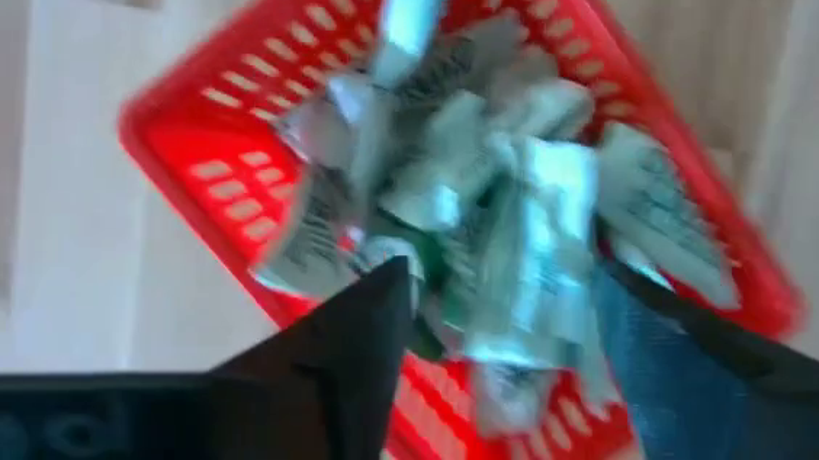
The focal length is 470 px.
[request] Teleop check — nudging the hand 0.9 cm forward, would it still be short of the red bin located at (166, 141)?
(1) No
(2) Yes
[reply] (2) Yes
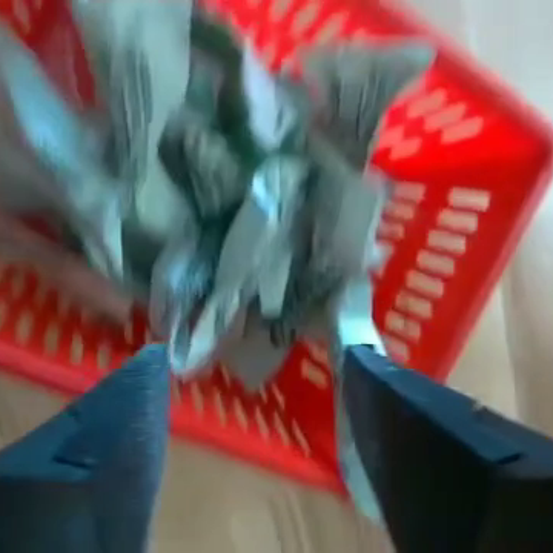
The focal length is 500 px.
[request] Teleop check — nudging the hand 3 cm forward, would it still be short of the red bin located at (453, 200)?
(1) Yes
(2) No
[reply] (1) Yes
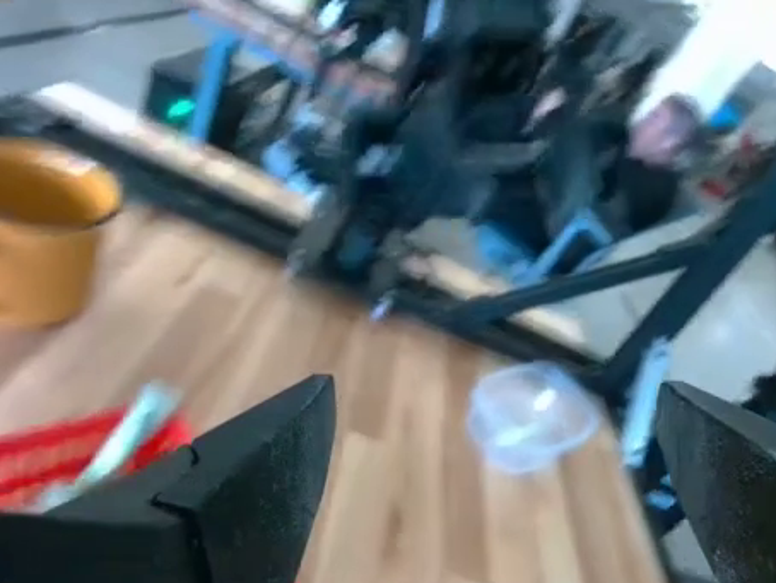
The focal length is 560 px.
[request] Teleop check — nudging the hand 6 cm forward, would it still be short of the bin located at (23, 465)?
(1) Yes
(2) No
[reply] (1) Yes
